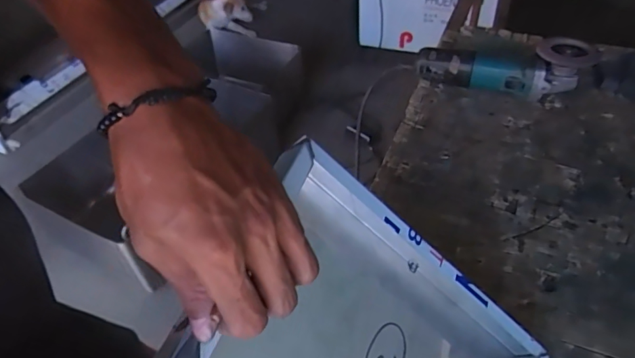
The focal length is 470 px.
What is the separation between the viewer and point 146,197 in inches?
9.03

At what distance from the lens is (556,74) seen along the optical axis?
75.8 cm

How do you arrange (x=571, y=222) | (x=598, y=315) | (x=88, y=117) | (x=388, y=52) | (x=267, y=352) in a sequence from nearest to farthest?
(x=267, y=352)
(x=598, y=315)
(x=571, y=222)
(x=88, y=117)
(x=388, y=52)

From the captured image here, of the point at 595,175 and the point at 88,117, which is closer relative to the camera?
the point at 595,175

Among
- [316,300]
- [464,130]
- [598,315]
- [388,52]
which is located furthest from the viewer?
[388,52]

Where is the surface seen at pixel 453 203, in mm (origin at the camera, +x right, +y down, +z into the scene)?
(189, 34, 648)

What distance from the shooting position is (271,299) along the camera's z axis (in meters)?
0.250

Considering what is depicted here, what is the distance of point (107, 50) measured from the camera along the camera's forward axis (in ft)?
0.781

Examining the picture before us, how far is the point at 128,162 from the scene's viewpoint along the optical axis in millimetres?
233

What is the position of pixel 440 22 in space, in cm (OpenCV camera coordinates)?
(58.7, -74.9, 222.7)

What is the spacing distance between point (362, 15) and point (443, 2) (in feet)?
1.348

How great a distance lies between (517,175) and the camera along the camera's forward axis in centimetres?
68.5

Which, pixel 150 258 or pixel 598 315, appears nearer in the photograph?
pixel 150 258

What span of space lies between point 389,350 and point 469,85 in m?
0.585

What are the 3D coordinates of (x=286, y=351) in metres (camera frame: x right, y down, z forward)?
(-0.022, 0.124, 0.334)

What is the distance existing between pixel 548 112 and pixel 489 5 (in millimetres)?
923

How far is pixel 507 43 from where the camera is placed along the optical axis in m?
0.946

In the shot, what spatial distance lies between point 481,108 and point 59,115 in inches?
75.75

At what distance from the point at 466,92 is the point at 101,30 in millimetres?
719

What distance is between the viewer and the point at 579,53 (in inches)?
29.01

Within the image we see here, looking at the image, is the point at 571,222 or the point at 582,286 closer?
the point at 582,286

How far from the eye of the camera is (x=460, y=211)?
25.14 inches

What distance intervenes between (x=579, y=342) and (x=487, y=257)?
13.3 cm
